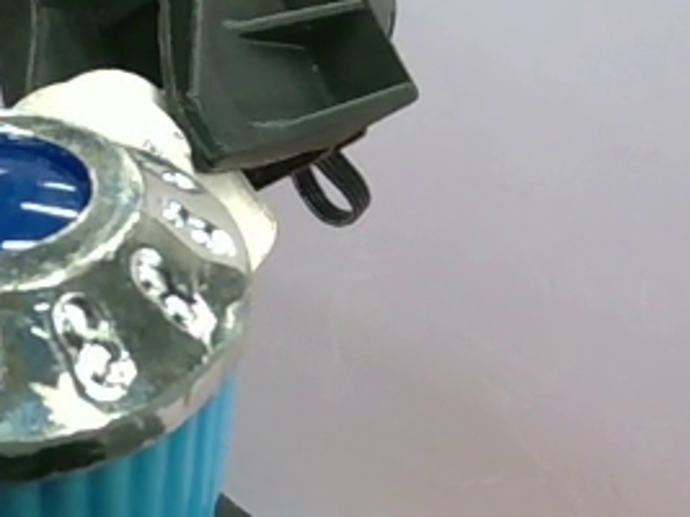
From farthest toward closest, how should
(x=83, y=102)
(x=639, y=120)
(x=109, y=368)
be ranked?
(x=639, y=120), (x=83, y=102), (x=109, y=368)

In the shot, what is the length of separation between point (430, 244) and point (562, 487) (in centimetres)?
21.9

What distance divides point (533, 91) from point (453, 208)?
0.09 meters

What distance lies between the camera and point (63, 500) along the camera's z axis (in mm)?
68

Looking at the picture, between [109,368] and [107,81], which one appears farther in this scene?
[107,81]

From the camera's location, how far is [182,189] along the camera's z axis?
0.08 m

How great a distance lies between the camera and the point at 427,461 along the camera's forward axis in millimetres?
861

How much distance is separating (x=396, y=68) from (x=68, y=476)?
192 millimetres

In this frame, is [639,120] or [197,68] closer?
[197,68]

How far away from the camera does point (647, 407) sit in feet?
2.77

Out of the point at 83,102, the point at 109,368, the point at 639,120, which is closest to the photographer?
the point at 109,368

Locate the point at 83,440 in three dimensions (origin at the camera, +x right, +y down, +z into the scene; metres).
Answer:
(-0.016, 0.011, 0.066)

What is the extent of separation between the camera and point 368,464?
862 millimetres

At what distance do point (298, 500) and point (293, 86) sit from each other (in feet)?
2.25

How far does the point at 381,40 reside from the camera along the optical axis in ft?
0.81

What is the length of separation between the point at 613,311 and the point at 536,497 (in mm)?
159

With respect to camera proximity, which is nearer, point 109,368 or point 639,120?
point 109,368

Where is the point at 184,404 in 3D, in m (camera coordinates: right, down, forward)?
(-0.010, 0.009, 0.070)

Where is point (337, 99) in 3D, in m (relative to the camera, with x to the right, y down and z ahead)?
(-0.003, -0.034, 0.243)

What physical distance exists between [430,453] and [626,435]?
0.438 ft

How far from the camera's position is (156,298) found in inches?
2.79

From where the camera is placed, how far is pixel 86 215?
0.238ft

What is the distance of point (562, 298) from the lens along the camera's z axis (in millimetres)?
806
